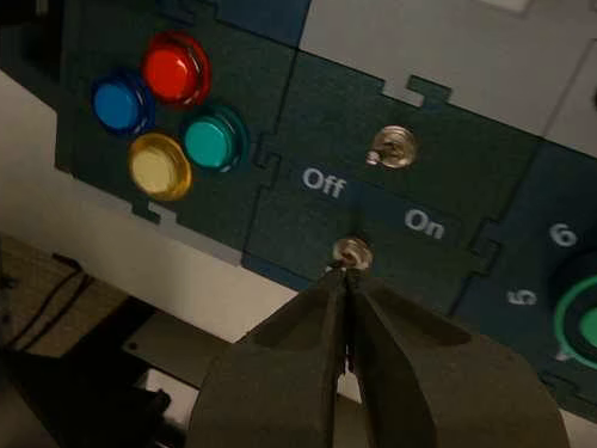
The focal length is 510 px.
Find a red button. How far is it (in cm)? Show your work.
Pixel: (174, 68)
Edges: (176, 32), (176, 108)
Size in the image = 108 − 32 = 76 px
Physical size ≈ 3.1 cm
Depth = focal length × physical size / size in the image = 510 × 3.1 / 76 = 20.8 cm
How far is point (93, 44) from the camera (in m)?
0.227
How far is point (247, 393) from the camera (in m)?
0.060
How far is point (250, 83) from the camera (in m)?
0.211
